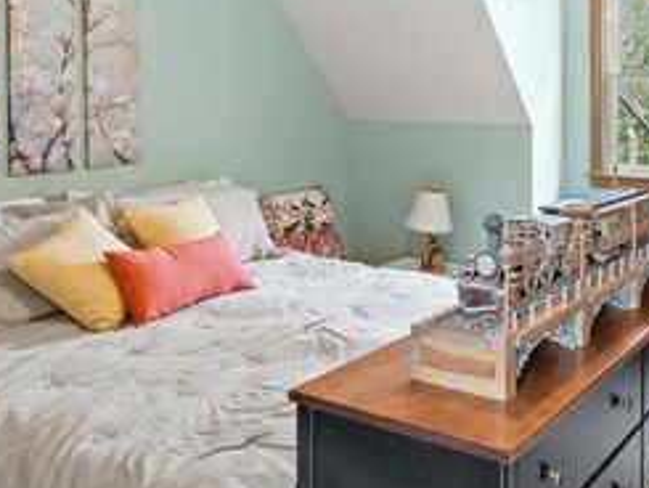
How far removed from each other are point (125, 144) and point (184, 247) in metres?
0.98

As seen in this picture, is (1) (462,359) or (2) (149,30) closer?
(1) (462,359)

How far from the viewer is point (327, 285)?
10.9 feet

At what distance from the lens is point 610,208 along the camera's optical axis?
82.5 inches

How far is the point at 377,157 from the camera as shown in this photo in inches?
207

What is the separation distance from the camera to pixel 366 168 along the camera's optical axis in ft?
17.4

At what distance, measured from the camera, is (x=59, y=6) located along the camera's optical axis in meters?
3.47

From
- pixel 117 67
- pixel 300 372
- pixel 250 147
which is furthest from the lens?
pixel 250 147

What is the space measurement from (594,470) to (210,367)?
1074mm

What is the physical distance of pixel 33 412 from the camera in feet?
6.81

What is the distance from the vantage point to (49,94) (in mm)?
3497

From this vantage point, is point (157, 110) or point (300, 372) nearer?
point (300, 372)

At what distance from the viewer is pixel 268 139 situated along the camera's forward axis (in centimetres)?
468

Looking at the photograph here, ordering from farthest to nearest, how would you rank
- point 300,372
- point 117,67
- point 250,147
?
point 250,147 > point 117,67 > point 300,372

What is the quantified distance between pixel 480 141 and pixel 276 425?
3.27m

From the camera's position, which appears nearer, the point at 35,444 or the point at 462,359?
the point at 462,359

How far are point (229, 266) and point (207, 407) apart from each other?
3.85 ft

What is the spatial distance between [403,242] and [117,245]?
2532 millimetres

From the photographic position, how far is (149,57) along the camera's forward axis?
3908 millimetres

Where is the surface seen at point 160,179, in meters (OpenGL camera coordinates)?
(-0.82, 0.34, -4.06)

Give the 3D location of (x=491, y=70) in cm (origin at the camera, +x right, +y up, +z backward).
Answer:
(95, 99, -446)

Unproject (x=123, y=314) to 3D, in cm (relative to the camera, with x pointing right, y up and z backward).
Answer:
(-69, -23, -283)

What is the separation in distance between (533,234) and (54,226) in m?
1.92
